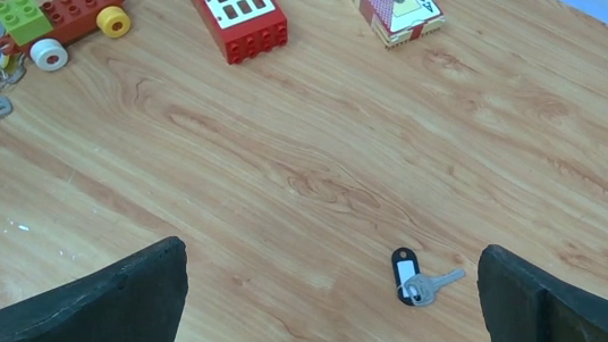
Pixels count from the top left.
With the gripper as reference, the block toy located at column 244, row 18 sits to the left.
